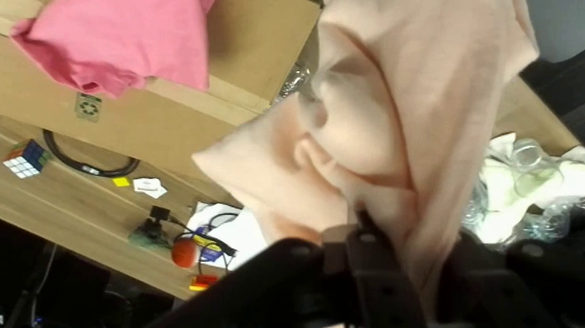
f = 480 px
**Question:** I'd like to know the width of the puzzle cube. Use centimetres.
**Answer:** 8.6 centimeters, roughly.

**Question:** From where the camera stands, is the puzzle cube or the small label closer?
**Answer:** The closer one is the small label.

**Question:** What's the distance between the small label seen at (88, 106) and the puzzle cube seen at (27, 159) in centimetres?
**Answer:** Best guess: 51.0 centimeters.

